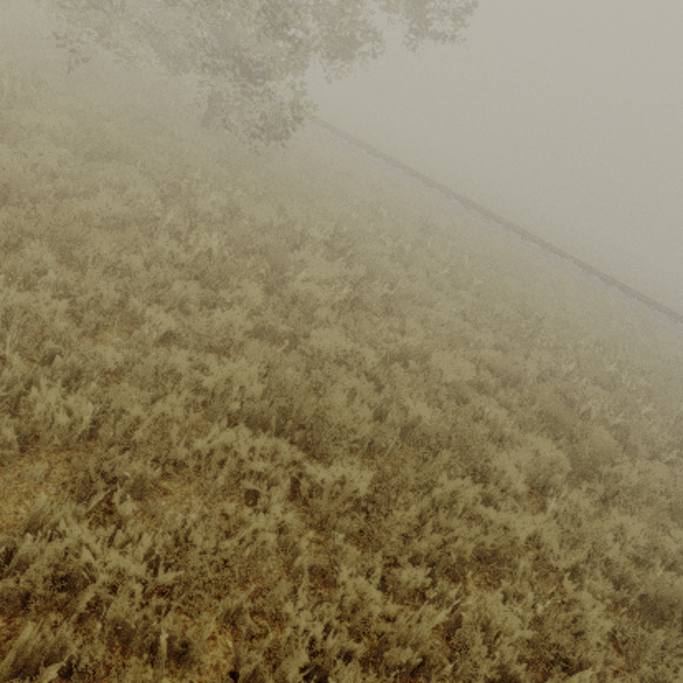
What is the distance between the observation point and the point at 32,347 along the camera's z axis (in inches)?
206

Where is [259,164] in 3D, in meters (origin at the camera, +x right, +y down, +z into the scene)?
(-2.02, -4.53, 13.18)

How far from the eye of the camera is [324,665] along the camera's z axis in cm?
380

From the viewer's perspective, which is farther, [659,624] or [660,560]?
[660,560]

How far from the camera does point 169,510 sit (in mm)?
4606

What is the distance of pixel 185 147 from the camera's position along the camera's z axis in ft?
40.7

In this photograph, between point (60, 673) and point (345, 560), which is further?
point (345, 560)

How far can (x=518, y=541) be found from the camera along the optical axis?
17.5 feet

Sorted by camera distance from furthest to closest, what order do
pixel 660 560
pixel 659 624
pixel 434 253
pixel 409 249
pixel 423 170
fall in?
pixel 423 170 > pixel 434 253 > pixel 409 249 > pixel 660 560 > pixel 659 624

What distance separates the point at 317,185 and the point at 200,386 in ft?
38.6

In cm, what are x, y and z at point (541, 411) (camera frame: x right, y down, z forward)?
(327, 111, 843)

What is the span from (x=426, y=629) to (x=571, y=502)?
3.50m

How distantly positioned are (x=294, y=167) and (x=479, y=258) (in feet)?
21.3

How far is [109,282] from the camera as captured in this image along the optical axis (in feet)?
20.0

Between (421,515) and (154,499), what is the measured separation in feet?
8.06

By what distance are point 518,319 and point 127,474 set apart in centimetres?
1052

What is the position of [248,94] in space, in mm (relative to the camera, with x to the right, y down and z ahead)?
(-2269, -6133, 12739)

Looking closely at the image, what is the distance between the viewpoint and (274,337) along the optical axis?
24.6ft

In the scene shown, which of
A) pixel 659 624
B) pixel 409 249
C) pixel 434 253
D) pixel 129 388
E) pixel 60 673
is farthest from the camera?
pixel 434 253

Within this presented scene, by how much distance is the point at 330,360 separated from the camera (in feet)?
23.6

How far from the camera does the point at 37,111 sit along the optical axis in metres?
9.70

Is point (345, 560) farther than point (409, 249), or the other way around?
point (409, 249)
